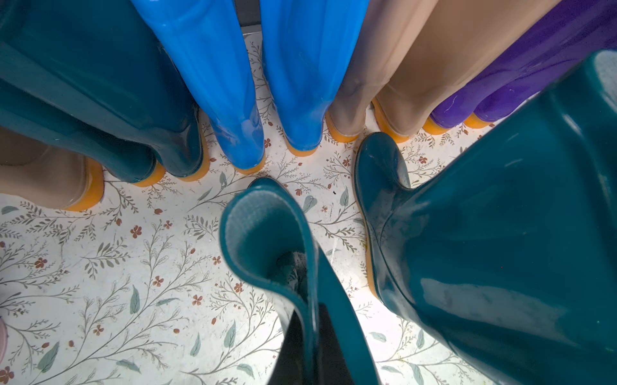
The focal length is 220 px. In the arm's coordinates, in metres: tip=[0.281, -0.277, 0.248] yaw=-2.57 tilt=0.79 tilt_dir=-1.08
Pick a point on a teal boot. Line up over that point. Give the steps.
Teal boot: pixel (491, 261)
Going straight down, the gripper lands at: (296, 282)
Offset right in the picture ≈ 0.115 m
Offset up in the picture ≈ 0.020 m
Picture right, in the arm's axes = (cos(yaw), sin(yaw)) = (cos(-2.57), sin(-2.57)) = (-0.841, -0.541)
Picture up, in the arm's axes = (-sin(yaw), cos(yaw)) = (0.541, -0.841)
Move = offset right × picture right + offset up × picture up = 0.115 × (-0.841, -0.541) + 0.020 × (0.541, -0.841) = (-0.086, -0.079) m
New position = tip + move = (0.281, -0.277) + (-0.086, -0.079) = (0.195, -0.356) m
Length of the move = √((-0.086)² + (-0.079)²) = 0.117 m
Already lined up (within 0.02 m)? 0.117 ≥ 0.02, so no
